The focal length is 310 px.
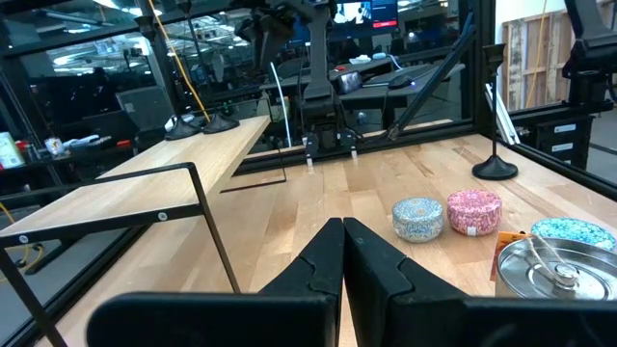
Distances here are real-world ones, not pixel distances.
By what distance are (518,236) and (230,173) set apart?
27.5 cm

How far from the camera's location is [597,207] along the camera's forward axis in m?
0.391

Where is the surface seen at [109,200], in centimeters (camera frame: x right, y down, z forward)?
(-20.6, 2.4, 31.6)

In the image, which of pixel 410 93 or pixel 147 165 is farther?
pixel 410 93

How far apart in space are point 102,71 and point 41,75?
49.4 cm

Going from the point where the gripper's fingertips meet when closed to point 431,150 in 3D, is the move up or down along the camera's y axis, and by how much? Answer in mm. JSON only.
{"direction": "up", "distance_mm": 77}

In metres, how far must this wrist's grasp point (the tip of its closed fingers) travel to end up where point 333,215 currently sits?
0.398

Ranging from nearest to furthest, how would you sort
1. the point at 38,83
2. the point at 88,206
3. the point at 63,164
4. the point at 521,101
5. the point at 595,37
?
1. the point at 88,206
2. the point at 595,37
3. the point at 63,164
4. the point at 38,83
5. the point at 521,101

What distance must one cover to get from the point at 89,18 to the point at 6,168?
1.749m

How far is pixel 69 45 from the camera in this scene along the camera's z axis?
108.87 inches

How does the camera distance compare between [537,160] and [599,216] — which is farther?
[537,160]

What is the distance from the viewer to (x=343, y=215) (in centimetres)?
49.8

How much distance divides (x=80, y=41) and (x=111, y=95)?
1.688ft

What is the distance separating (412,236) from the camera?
38.7 cm

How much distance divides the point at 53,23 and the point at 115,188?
357.8cm

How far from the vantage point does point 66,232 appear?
272 mm

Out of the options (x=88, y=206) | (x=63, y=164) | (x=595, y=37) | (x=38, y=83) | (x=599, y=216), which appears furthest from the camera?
(x=38, y=83)

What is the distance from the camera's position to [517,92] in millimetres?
3333

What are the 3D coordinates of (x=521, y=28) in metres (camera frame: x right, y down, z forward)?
(2.113, -1.495, 3.108)

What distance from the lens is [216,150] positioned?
430 millimetres

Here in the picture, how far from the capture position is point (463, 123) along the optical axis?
772 mm

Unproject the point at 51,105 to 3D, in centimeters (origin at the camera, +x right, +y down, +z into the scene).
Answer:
(-234.6, -64.4, 278.7)

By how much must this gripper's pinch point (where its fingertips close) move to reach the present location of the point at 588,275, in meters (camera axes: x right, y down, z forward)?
(0.165, 0.043, 0.086)

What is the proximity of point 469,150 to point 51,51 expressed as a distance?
3548 mm

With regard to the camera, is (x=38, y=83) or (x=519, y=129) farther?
(x=38, y=83)

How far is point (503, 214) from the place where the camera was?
416 millimetres

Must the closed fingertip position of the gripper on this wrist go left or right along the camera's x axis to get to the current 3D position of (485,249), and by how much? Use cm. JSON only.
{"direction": "right", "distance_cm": 19.1}
